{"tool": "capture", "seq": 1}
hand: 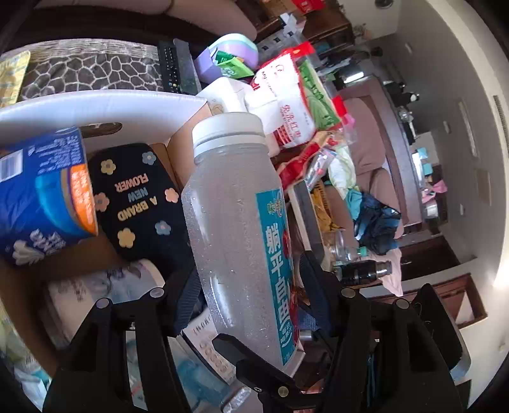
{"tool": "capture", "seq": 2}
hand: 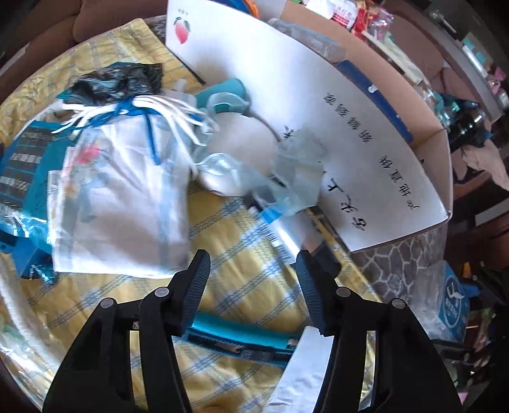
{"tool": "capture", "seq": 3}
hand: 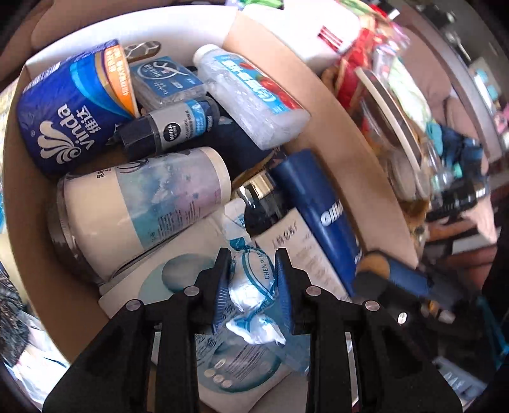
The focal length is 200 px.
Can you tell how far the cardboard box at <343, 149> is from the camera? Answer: By my estimate, the cardboard box at <343, 149> is 0.170 m from the camera.
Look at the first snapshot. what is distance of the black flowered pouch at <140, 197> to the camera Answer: The black flowered pouch at <140, 197> lies at roughly 0.212 m from the camera.
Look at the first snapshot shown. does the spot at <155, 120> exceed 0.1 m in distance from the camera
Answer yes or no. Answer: Yes.
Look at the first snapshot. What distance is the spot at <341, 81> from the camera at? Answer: Seen from the camera, the spot at <341, 81> lies at a depth of 2.359 m.
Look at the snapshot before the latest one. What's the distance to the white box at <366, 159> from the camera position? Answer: The distance between the lens and the white box at <366, 159> is 0.114 m.
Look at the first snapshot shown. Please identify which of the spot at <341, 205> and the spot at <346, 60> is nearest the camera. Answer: Looking at the spot at <341, 205> and the spot at <346, 60>, what sits nearer the lens is the spot at <341, 205>.
